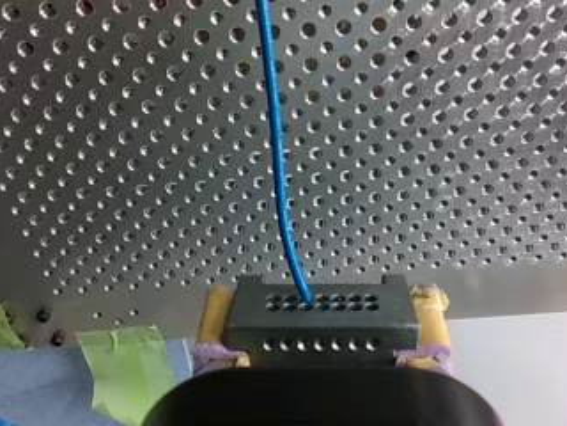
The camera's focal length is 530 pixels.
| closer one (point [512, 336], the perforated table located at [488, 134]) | The perforated table located at [488, 134] |
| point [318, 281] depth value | 425 mm |
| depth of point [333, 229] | 397 mm |
